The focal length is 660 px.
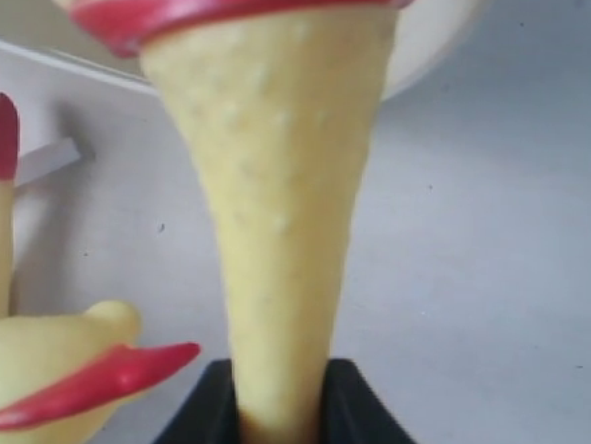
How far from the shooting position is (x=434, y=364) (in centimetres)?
30.7

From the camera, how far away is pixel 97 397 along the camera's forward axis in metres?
0.14

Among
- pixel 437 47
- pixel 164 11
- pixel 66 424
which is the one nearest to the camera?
pixel 164 11

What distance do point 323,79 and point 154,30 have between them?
0.02m

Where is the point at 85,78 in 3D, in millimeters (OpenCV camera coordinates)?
(-95, -65, 300)

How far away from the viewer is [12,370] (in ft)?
0.45

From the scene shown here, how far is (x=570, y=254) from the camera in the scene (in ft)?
0.99

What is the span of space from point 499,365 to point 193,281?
146 mm

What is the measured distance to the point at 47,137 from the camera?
303 mm

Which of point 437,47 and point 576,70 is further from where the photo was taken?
point 576,70

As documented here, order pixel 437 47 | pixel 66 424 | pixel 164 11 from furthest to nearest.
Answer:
pixel 437 47, pixel 66 424, pixel 164 11

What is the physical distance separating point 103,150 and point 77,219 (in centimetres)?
3.4

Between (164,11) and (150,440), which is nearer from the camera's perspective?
(164,11)

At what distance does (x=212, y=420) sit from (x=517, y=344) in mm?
243

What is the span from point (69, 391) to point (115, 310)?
0.03 metres

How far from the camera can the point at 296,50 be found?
7.8cm

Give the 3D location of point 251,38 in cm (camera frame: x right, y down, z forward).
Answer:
(-0.5, -2.1, 7.6)

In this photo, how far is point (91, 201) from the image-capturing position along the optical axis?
0.30 m

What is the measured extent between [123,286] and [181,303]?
0.093ft

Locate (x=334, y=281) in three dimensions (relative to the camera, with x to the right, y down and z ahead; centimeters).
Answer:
(0.6, 0.9, 9.7)

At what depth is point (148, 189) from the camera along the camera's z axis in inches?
11.94

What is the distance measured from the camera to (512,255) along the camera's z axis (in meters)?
0.30

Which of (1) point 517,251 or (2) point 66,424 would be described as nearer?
(2) point 66,424
